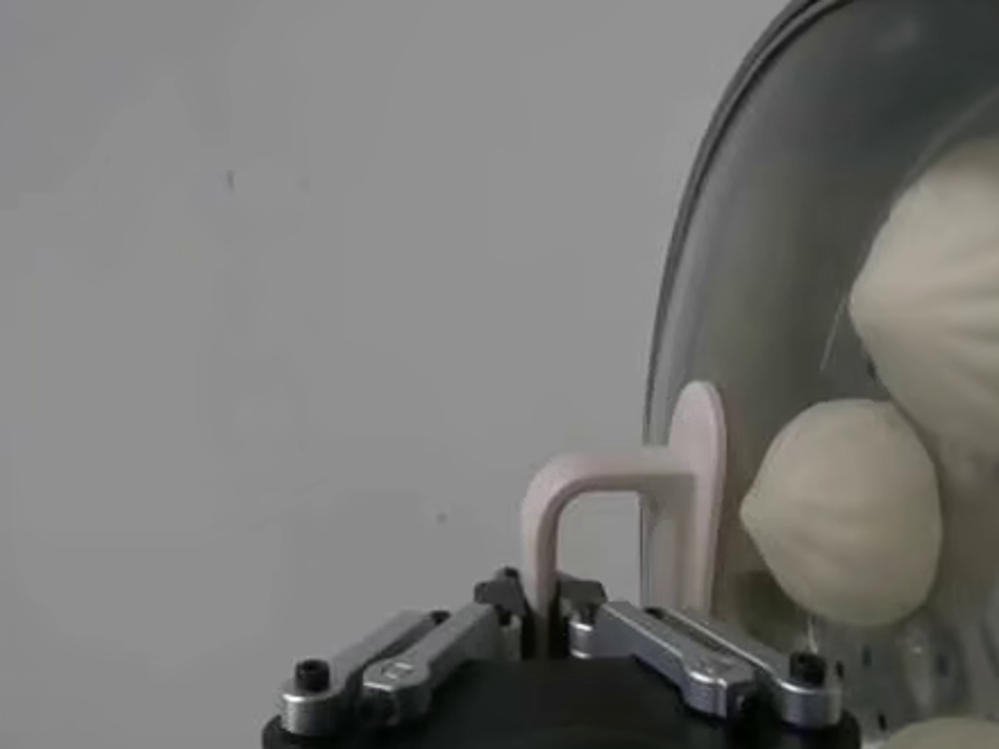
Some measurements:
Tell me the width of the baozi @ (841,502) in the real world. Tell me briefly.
roughly 6.1 centimetres
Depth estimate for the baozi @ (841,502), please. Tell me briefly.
Depth: 24.3 centimetres.
